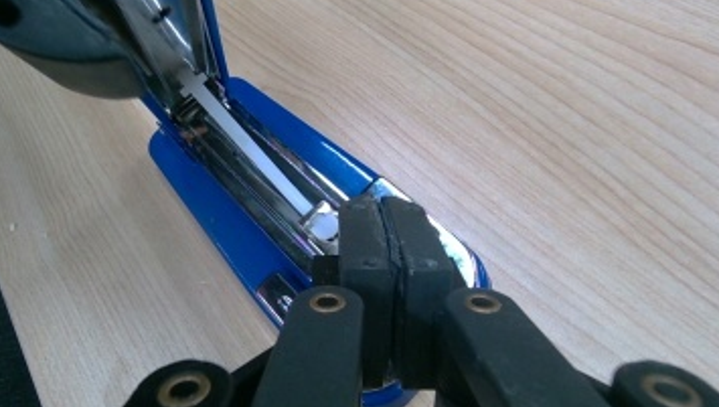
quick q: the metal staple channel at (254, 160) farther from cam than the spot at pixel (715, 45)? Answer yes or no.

no

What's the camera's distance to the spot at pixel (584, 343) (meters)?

0.122 meters

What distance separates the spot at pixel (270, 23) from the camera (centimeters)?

20.8 centimeters

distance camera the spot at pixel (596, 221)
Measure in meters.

0.139 meters

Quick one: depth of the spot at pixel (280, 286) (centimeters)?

12.4 centimeters

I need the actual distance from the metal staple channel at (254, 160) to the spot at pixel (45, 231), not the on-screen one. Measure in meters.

0.101 meters

